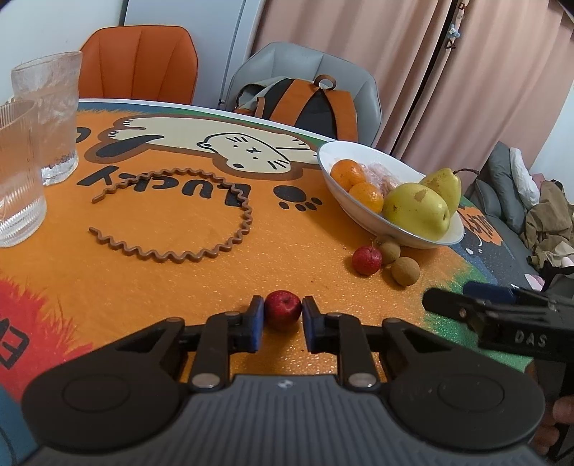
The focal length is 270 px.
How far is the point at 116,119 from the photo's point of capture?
1.067ft

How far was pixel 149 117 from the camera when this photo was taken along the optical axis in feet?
1.16

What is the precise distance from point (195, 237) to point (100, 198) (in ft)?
0.34

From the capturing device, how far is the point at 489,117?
132.8cm

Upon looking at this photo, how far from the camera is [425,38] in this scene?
103.6cm

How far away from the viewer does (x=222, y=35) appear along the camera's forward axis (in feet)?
2.51

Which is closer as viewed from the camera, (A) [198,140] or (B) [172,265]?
(B) [172,265]

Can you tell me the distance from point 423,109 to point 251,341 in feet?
5.64

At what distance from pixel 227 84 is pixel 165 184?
86.8 centimetres

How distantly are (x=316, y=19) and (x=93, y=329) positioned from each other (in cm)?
156.6

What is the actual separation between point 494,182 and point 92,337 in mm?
2352

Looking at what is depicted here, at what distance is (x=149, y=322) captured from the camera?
14.1 centimetres

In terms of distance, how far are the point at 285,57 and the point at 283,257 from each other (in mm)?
770

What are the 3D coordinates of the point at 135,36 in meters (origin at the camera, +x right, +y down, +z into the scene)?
(-0.537, -0.728, 0.636)

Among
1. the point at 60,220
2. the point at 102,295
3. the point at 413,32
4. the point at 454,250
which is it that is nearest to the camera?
the point at 102,295

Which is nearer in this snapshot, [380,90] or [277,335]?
[277,335]

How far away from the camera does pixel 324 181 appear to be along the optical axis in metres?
0.33

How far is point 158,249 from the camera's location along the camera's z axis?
0.600ft

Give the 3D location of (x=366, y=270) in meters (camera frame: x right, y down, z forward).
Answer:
(0.070, 0.027, 0.219)

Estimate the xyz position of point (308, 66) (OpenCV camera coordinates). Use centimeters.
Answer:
(7.9, -55.8, 73.6)

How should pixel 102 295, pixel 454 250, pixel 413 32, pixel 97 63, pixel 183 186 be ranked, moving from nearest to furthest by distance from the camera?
1. pixel 102 295
2. pixel 183 186
3. pixel 454 250
4. pixel 97 63
5. pixel 413 32

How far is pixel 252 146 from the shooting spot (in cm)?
35.2
